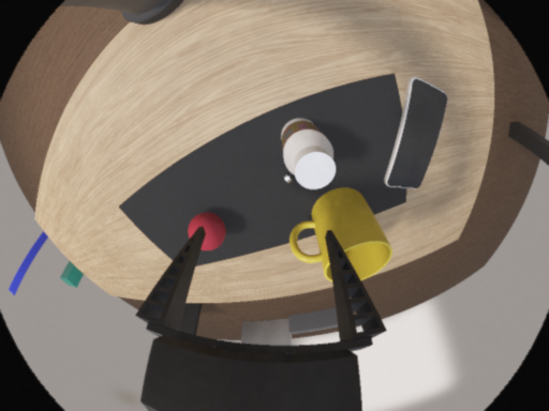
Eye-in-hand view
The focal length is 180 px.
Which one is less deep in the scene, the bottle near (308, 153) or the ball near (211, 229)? The bottle
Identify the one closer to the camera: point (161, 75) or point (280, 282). Point (161, 75)
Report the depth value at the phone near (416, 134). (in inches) About 7.0 in
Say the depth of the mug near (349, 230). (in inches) About 7.2 in
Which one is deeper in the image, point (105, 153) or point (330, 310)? Point (330, 310)
